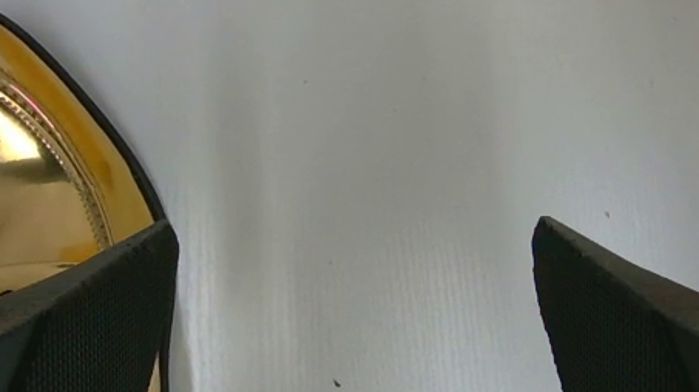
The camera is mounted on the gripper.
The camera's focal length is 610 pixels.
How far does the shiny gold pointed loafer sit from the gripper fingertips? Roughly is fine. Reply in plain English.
The shiny gold pointed loafer is located 18 cm from the end effector's fingertips.
